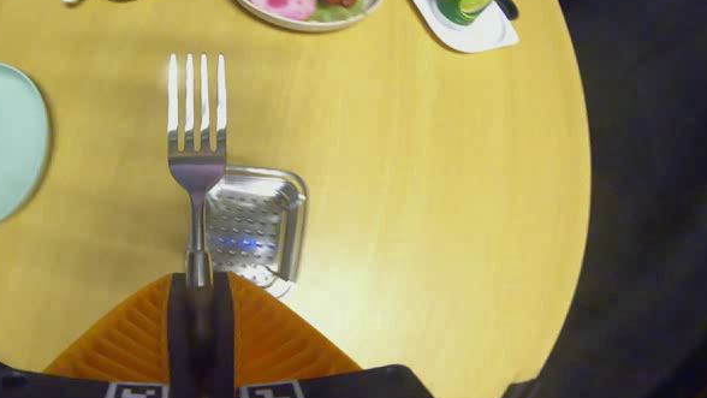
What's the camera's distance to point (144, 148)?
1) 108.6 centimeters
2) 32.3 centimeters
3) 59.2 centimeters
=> 2)
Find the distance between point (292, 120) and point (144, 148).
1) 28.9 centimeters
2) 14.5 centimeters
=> 2)
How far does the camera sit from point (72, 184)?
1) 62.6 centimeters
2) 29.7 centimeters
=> 2)
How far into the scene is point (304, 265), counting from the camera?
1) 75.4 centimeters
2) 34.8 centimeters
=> 2)
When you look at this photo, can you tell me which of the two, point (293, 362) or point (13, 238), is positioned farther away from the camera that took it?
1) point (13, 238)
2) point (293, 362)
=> 1)
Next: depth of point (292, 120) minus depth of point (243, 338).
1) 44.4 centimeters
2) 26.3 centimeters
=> 2)
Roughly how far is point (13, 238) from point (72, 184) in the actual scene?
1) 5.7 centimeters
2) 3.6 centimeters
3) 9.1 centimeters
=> 3)
